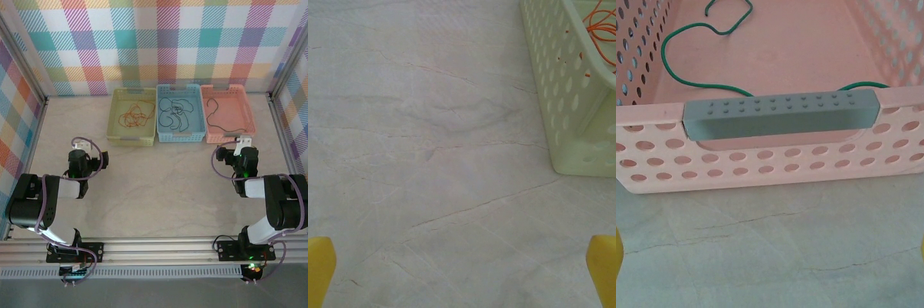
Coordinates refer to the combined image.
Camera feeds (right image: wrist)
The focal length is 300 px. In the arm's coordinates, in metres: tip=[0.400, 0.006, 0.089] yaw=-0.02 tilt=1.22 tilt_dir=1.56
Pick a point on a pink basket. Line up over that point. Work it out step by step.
Pink basket: at (778, 159)
Going straight down, the gripper lands at: (776, 303)
Gap right in the image ≈ 0.004 m
Gap up in the image ≈ 0.059 m
Image right, in the arm's axes = (cos(yaw), sin(yaw)) = (cos(-0.02), sin(-0.02)) = (1.000, -0.020)
Image up, in the arm's axes = (-sin(yaw), cos(yaw)) = (0.020, 1.000)
Move = gap right × image right + gap up × image up = 0.004 × (1.000, -0.020) + 0.059 × (0.020, 1.000) = (0.005, 0.059) m
Target = tip + move = (0.400, 0.006) + (0.005, 0.059) = (0.405, 0.065) m
Length of the move = √(0.005² + 0.059²) = 0.059 m
Lined up already (within 0.02 m)? 0.059 ≥ 0.02, so no
